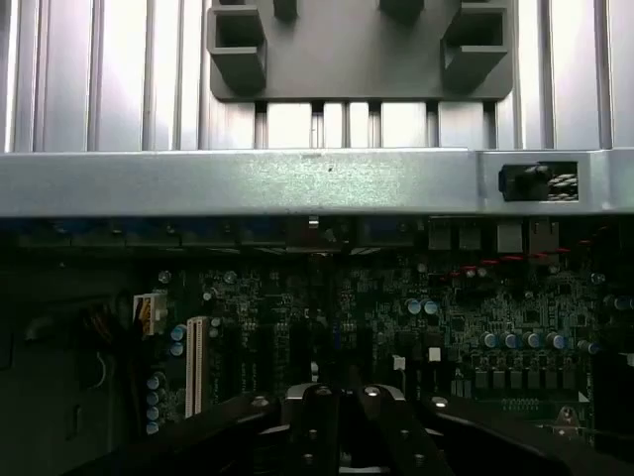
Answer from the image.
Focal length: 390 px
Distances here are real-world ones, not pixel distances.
Q: distance between point 613,414 and point 522,278?
=> The 3D distance between point 613,414 and point 522,278 comes to 9.4 cm.
Q: distance between point 194,309 and point 43,378?
=> The 3D distance between point 194,309 and point 43,378 comes to 9.4 cm.
Q: distance between point 36,426 and point 384,413?
=> The 3D distance between point 36,426 and point 384,413 comes to 15.4 cm.
Please tell me the depth of point 43,378 as seen from the camera.
=> In this image, the depth of point 43,378 is roughly 16.6 cm.
Is the gap between the camera and point 27,206 smaller than 20 cm?
=> yep
Between point 384,413 and point 36,426, which is nearer the lens?
=> When point 36,426 and point 384,413 are compared by distance to the camera, the closer is point 384,413.
Depth reading at point 194,309?
=> The distance from the camera to point 194,309 comes out to 25.0 cm.
please estimate depth for point 613,414
=> Looking through the camera, point 613,414 is about 23.1 cm away.
